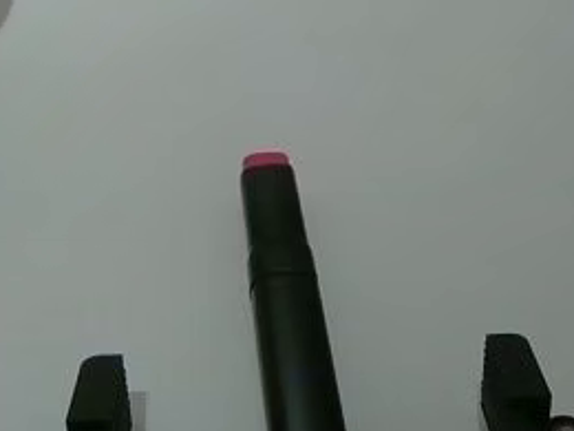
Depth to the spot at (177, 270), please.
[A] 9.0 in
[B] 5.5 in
A
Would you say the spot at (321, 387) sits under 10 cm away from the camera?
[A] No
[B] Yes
A
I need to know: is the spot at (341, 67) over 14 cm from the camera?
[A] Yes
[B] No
A
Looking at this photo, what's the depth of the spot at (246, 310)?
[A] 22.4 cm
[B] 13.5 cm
A
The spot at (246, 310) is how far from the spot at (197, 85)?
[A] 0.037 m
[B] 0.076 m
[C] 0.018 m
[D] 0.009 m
B
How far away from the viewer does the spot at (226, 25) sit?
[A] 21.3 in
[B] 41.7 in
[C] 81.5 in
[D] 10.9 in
D
